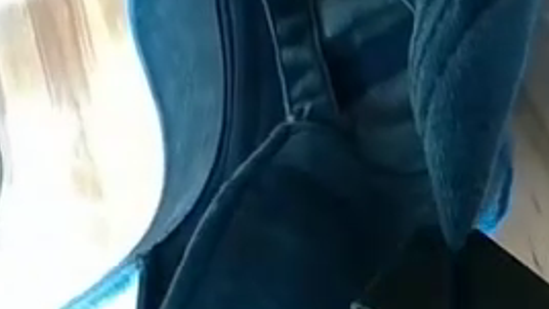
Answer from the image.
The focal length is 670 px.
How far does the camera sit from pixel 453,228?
98 mm
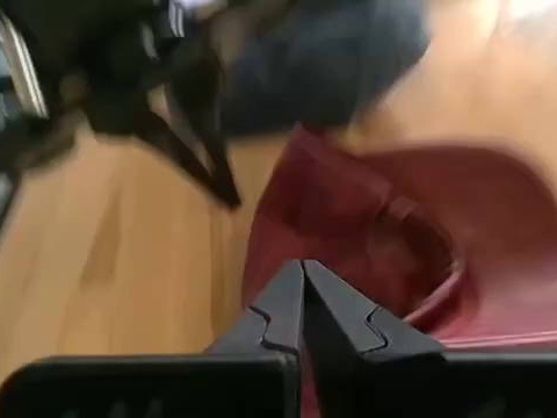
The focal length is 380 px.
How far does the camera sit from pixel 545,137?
283 mm
